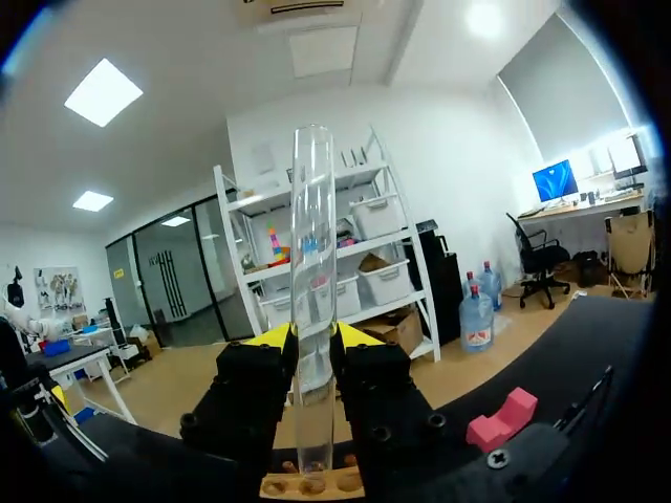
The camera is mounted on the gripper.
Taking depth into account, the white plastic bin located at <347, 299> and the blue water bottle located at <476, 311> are 897 mm apart.
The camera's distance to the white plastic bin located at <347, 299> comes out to 1300 mm.
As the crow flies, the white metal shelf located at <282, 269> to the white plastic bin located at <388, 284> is 652 mm.
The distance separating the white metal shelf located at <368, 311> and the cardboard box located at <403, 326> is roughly 265 mm.
